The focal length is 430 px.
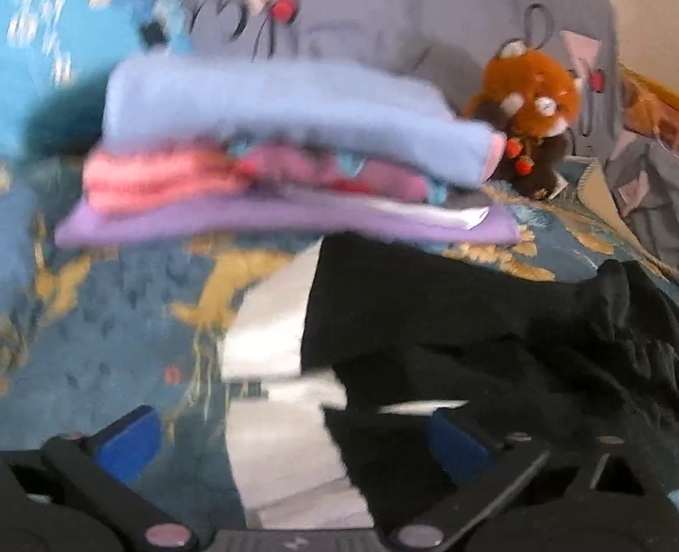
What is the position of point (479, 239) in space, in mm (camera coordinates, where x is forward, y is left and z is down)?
(368, -125, -33)

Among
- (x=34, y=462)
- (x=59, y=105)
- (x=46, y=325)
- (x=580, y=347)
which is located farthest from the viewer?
(x=59, y=105)

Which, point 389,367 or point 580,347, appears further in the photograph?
point 580,347

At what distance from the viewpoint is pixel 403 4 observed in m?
0.57

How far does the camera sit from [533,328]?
10.11 inches

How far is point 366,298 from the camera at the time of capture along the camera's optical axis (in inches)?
8.93

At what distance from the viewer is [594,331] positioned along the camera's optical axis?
25.9 cm

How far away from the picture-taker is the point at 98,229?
0.935 ft

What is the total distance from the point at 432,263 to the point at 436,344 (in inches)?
2.24

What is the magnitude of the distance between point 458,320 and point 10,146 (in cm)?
45.8

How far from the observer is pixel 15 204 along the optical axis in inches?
12.69

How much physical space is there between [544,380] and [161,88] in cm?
31.0

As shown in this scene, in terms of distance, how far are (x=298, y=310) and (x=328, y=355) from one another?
3.1 centimetres

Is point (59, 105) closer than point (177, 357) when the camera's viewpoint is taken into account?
No

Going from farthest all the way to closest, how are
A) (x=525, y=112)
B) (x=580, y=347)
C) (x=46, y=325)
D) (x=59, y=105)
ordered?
(x=525, y=112)
(x=59, y=105)
(x=580, y=347)
(x=46, y=325)

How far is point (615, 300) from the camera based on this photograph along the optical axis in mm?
308

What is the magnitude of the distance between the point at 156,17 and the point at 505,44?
458 mm

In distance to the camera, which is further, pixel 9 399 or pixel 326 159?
pixel 326 159

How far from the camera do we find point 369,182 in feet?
1.04

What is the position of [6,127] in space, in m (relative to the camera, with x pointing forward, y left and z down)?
(0.329, 0.340, -0.165)

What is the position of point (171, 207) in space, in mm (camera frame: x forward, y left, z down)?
(302, 124, -53)

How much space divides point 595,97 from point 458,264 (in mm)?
699

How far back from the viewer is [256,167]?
0.29 m
